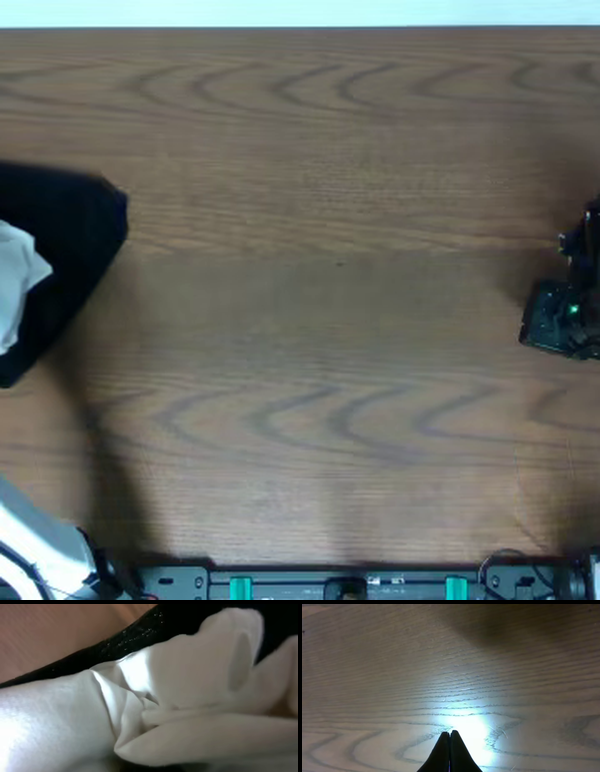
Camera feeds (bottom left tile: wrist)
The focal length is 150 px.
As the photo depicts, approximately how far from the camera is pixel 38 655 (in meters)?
0.114

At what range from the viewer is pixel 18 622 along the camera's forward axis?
0.368 ft

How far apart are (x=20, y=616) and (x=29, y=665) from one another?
1.44 inches

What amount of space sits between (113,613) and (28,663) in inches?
2.97

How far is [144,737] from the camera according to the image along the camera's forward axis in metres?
0.082

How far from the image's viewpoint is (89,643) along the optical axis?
0.384ft

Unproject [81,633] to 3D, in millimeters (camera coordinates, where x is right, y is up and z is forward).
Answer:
(-53, 42, 116)

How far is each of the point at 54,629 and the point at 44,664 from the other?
0.028m

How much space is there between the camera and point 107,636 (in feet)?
0.386

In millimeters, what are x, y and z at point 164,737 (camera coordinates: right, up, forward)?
(7, -26, 81)

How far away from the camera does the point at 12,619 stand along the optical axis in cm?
11.2

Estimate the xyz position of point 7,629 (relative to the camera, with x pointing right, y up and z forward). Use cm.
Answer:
(-10.6, 4.4, 11.2)

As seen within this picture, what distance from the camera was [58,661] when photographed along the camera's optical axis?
11.1cm

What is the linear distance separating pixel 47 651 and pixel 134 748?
0.323ft

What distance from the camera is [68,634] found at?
0.116m

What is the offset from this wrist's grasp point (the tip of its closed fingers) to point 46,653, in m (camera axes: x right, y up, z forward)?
(-0.078, 0.061, 0.020)

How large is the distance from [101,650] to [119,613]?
0.117ft

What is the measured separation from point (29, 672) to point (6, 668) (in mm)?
17

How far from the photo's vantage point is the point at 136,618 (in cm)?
11.9
